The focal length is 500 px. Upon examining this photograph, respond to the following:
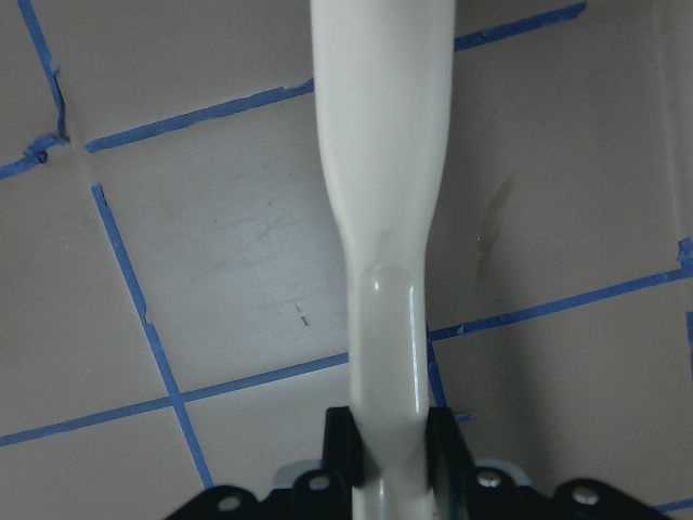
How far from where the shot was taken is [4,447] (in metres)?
0.48

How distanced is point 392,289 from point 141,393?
1.325 feet

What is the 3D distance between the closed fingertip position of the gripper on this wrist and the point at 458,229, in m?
0.30

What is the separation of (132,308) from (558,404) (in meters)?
0.41

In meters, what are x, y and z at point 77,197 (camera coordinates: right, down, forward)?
(-0.231, -0.055, 0.427)

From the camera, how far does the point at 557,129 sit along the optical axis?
416 millimetres

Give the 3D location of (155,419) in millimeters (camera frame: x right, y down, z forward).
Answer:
(-185, 150, 478)

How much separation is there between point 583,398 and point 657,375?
72 mm

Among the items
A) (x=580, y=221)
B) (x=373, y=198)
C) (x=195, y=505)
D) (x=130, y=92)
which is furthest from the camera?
(x=580, y=221)

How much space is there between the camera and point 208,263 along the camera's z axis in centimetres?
44.2

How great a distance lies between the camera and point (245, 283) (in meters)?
0.45

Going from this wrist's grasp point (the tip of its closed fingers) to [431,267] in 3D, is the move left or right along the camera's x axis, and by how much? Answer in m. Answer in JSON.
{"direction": "right", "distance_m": 0.060}

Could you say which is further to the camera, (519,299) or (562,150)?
(519,299)

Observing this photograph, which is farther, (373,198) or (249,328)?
(249,328)

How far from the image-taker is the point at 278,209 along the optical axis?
43.1cm

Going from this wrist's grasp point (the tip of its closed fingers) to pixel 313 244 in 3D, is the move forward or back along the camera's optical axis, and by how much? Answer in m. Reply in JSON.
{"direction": "forward", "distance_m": 0.278}

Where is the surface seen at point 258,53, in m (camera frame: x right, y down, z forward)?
(-0.073, -0.166, 0.401)

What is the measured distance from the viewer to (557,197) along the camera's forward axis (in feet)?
1.41

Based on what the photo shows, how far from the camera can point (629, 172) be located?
0.42 m

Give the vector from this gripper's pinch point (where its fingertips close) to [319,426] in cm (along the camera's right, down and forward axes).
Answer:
(-4.1, 10.0, 32.1)

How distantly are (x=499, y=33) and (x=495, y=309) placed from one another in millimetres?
232

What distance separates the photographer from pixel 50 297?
0.45 m

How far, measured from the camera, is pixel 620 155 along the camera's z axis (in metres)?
0.42

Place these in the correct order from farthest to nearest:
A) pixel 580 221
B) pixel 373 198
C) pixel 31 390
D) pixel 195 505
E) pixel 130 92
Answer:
pixel 31 390 > pixel 580 221 > pixel 130 92 > pixel 373 198 > pixel 195 505

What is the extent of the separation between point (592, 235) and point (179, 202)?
35.9 centimetres

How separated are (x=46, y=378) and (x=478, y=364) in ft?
1.32
